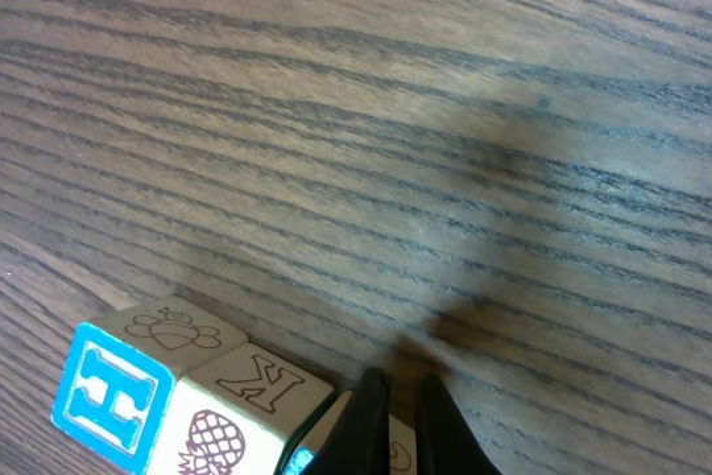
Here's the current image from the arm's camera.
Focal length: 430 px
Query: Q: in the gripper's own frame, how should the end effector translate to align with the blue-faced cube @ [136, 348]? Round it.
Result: 3 inches left, 0 inches up
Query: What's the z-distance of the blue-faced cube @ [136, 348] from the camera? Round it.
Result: 4 inches
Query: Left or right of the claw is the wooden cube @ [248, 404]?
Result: Left
